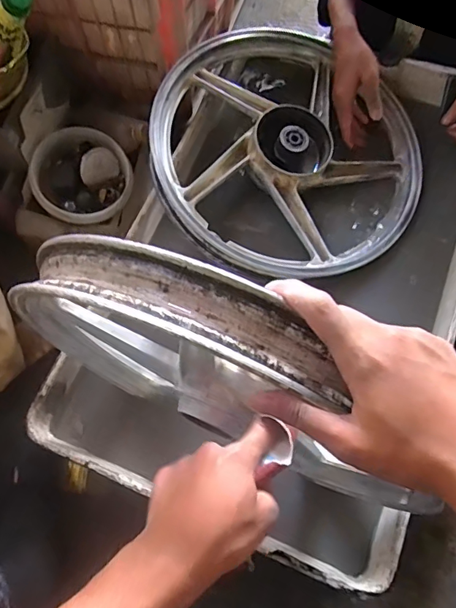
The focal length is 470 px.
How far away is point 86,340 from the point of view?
581 mm

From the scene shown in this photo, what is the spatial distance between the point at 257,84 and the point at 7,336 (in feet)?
2.086

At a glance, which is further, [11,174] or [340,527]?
[11,174]

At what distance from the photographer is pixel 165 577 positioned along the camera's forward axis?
281 millimetres

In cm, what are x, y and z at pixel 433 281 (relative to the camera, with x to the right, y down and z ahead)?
(31.2, -3.4, 71.4)

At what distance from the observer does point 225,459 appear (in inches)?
13.51

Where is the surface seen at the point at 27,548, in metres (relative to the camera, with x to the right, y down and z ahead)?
(-0.273, 0.333, 0.641)

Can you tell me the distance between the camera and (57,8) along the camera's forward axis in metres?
0.734

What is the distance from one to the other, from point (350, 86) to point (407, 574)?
699 millimetres

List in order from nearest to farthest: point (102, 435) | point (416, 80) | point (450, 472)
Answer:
point (450, 472) → point (102, 435) → point (416, 80)

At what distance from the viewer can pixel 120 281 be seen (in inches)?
12.95

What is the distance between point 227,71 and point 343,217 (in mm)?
348

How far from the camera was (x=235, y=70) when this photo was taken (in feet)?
2.910

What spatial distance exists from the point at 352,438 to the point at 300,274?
458 mm

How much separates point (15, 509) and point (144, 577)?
44.3 centimetres

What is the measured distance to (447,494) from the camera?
0.234m

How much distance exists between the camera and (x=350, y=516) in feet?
1.942

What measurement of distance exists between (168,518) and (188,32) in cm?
76.2

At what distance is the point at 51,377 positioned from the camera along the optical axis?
640 mm

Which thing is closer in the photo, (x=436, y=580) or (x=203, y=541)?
(x=203, y=541)

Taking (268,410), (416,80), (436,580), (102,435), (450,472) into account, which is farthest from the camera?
(416,80)

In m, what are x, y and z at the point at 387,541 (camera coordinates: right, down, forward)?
(0.185, 0.275, 0.546)

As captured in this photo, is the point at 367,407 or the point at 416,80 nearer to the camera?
the point at 367,407
